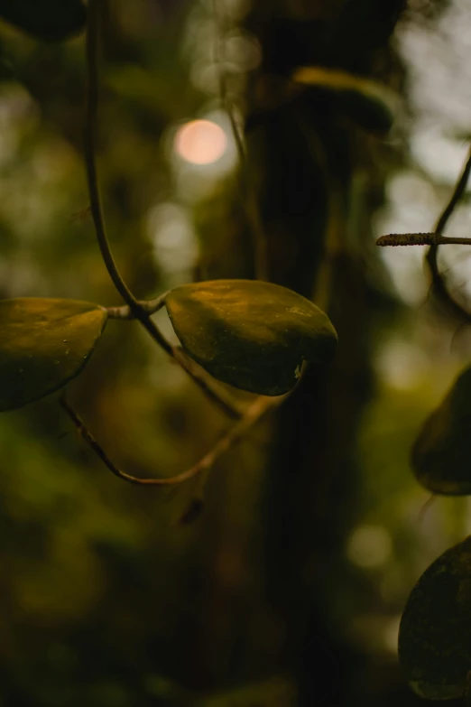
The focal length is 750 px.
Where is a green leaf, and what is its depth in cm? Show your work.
Location: (250, 332)
Edge pixels: (167, 309), (333, 354)
Size in the image = √((333 - 167)² + (354 - 309)²) = 172 px
Actual size ≈ 7.0 cm
Distance = focal length · actual size / size in the image = 750 · 7.0 / 172 = 30.5 cm
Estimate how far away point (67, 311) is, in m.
0.322
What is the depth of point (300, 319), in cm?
31.0
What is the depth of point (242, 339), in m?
0.300
